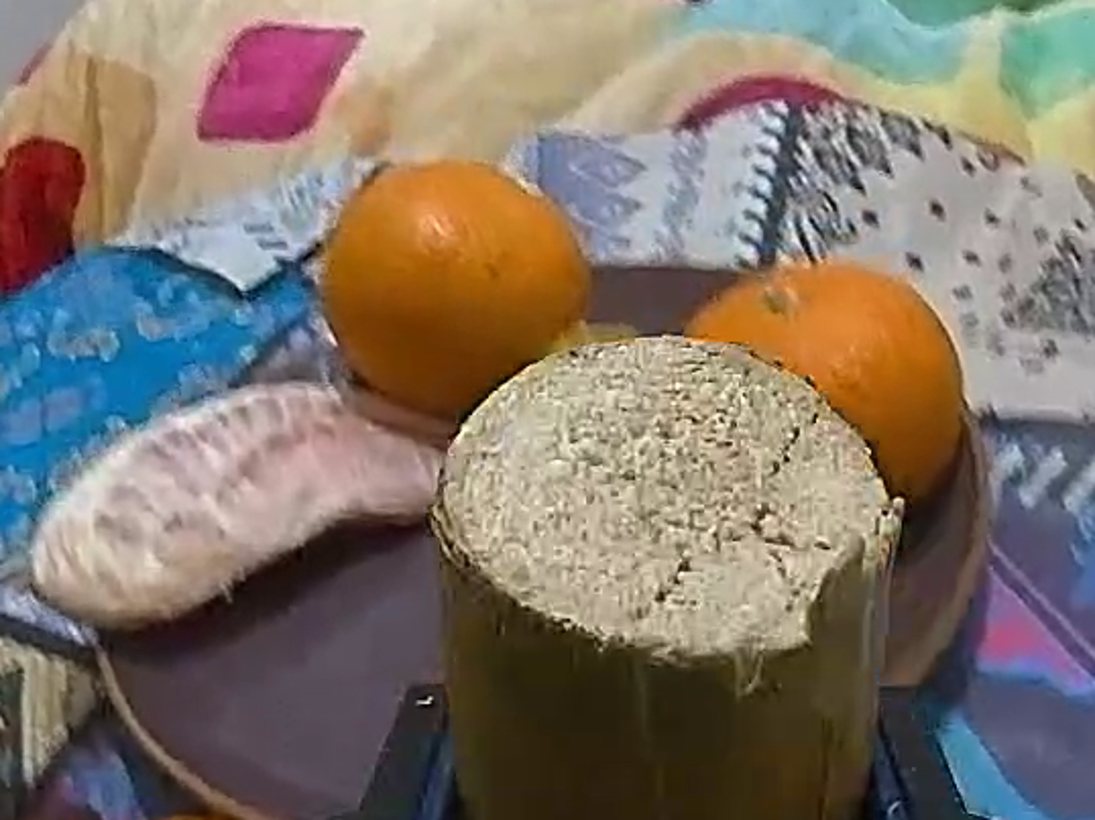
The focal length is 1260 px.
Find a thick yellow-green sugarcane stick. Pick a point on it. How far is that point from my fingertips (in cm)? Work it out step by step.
Where the fingertips would meet: pixel (657, 769), depth: about 12.9 cm
Thick yellow-green sugarcane stick: pixel (662, 762), depth: about 8.6 cm
Ahead = object depth - fingertip depth = 8.6 - 12.9 = -4.3 cm
Right of the fingertips: about 0.0 cm
Down from the fingertips: about -1.3 cm
Distance = sqrt(ahead^2 + right^2 + down^2) = sqrt((-4.3)^2 + 0.0^2 + (-1.3)^2) = 4.5 cm
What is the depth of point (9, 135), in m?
0.748
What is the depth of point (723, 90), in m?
0.492
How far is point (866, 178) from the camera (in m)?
0.447
